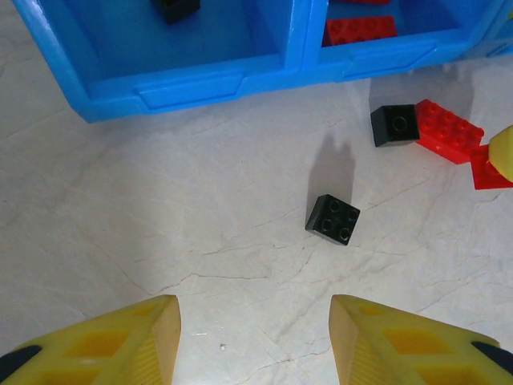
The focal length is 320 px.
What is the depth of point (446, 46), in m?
0.242
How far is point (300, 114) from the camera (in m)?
0.275
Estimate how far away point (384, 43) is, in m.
0.233
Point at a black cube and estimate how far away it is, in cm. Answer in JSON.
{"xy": [333, 219], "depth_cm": 24.7}
